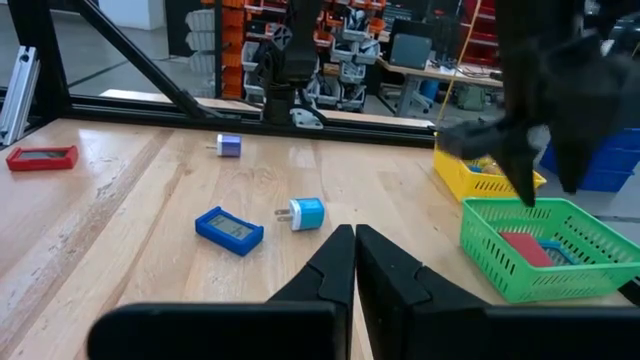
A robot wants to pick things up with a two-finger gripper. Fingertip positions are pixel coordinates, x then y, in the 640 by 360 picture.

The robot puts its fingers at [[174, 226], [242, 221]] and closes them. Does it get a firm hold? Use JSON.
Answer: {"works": false, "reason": "slips"}

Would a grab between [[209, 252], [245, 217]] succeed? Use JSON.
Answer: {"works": true}

